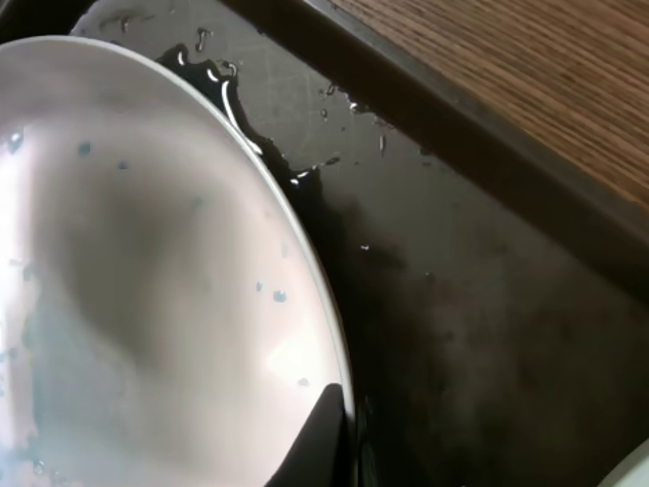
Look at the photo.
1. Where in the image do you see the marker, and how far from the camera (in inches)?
not in frame
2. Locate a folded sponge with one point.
not in view
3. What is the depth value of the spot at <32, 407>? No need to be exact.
6 inches
